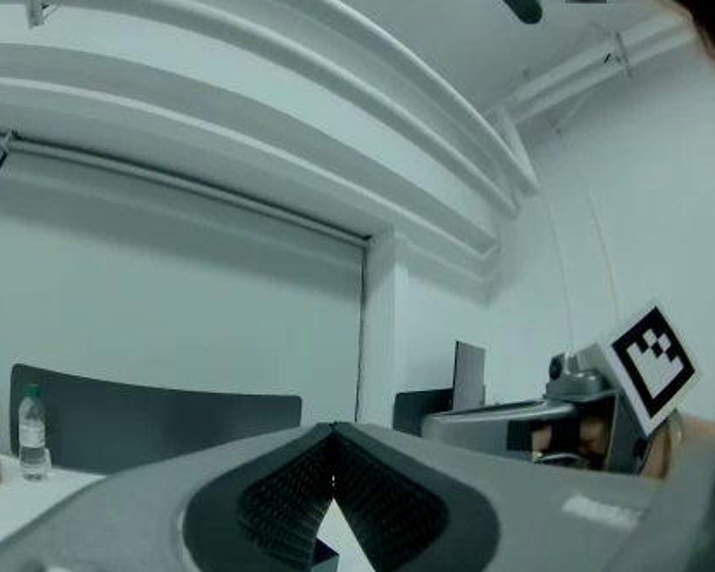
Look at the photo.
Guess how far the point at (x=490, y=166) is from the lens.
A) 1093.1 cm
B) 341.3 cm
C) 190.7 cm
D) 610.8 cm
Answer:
C) 190.7 cm
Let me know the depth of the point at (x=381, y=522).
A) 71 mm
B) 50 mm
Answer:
A) 71 mm
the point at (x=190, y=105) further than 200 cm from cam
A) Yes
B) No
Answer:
B) No
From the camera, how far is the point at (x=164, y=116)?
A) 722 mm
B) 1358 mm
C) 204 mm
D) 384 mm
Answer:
A) 722 mm
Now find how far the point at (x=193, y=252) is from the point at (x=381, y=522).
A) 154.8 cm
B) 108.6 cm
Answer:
B) 108.6 cm
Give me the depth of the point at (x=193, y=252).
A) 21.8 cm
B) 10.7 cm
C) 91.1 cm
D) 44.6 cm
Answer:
C) 91.1 cm
